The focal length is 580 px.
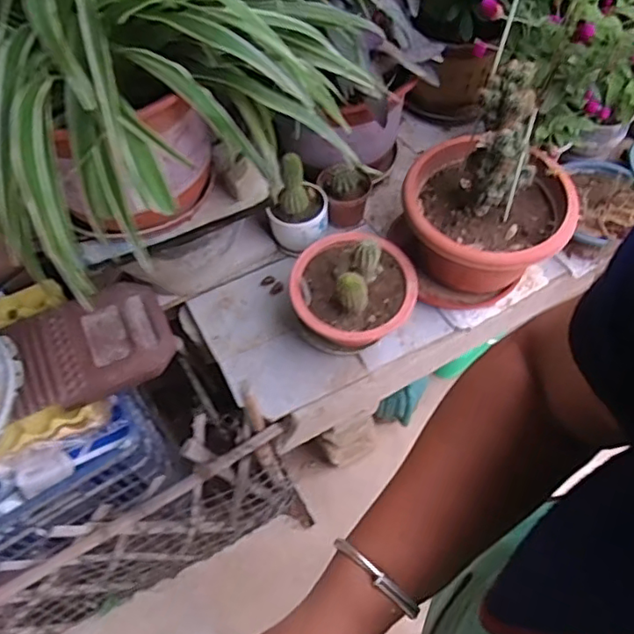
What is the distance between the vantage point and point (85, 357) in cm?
93.3

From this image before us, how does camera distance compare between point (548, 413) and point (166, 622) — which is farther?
point (166, 622)

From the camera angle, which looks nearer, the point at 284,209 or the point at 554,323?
the point at 554,323

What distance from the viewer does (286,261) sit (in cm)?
109.5

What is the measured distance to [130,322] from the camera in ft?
3.178

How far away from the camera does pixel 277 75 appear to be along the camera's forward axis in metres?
0.633

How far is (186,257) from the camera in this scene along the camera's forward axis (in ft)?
3.035

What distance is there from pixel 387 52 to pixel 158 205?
0.537 metres

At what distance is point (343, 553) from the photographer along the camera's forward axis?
31.5cm

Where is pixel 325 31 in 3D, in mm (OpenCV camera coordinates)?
(11, -384, 775)

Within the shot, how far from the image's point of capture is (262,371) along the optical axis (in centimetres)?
98.3

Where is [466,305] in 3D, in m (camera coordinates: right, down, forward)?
(0.268, -0.021, 1.032)

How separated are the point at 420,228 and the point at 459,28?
0.467 meters

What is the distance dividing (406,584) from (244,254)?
0.853 m

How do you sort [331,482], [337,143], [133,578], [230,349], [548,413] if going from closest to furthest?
[548,413] → [337,143] → [230,349] → [133,578] → [331,482]

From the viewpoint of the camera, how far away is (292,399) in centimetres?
96.5

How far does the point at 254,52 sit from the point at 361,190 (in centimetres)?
48.6

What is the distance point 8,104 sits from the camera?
60.8cm

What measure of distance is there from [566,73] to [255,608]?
1.166 meters

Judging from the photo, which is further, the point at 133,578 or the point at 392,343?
the point at 133,578

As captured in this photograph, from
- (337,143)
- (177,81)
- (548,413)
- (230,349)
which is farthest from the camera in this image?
(230,349)

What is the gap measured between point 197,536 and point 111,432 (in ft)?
0.988

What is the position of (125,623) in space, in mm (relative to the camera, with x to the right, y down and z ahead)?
(-388, 619, 1168)
